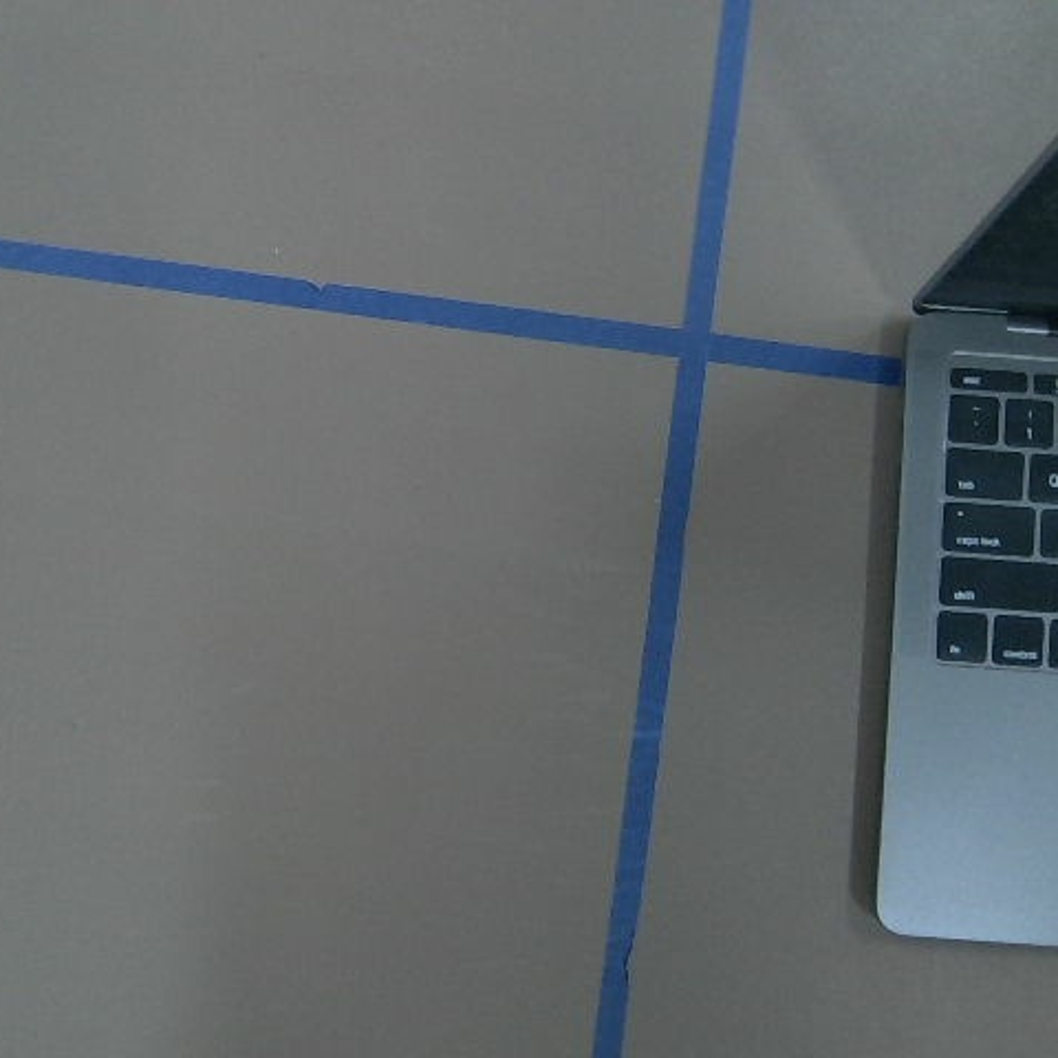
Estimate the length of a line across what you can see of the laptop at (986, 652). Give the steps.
True size ≈ 23.9 cm
Opposite edges: (986, 221), (986, 940)
Apparent size = 940 − 221 = 719 px
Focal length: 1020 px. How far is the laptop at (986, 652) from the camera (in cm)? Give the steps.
Distance = focal length × true size / apparent size = 1020 × 23.9 / 719 = 33.9 cm
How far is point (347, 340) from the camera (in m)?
0.36
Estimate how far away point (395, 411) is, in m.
0.36
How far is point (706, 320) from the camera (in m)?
0.36
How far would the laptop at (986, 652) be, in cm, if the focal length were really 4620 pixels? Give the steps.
Distance = focal length × true size / apparent size = 4620 × 23.9 / 719 = 153.6 cm
